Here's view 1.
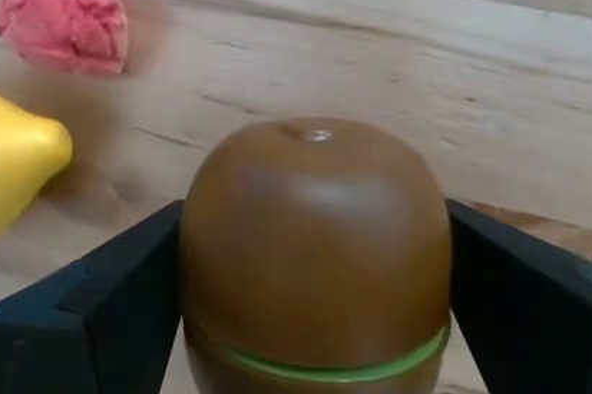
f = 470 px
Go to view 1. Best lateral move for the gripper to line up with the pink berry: left.
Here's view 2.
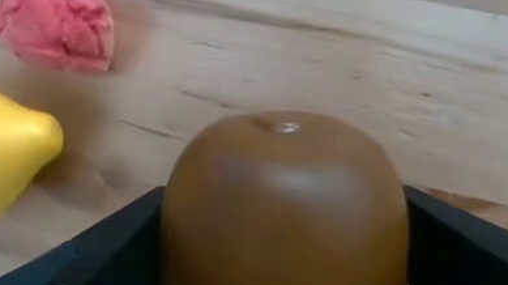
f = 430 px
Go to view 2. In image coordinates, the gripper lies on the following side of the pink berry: right.
